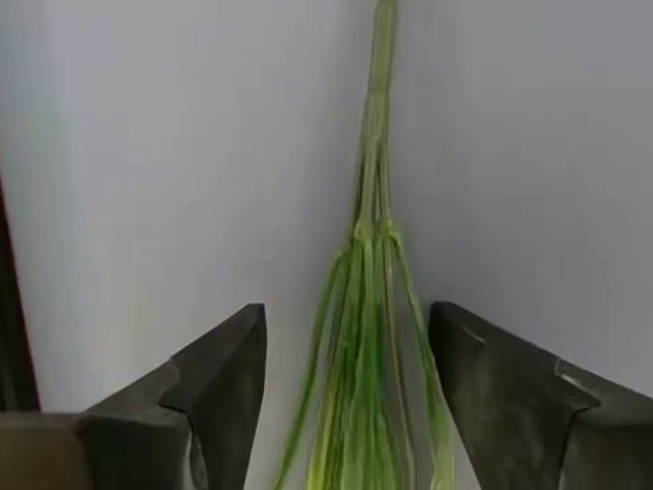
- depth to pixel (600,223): 0.09 meters
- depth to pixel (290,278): 0.11 meters
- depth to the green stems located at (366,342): 0.11 meters
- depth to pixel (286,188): 0.11 meters
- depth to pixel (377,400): 0.11 meters
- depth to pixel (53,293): 0.13 meters
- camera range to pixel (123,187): 0.11 meters
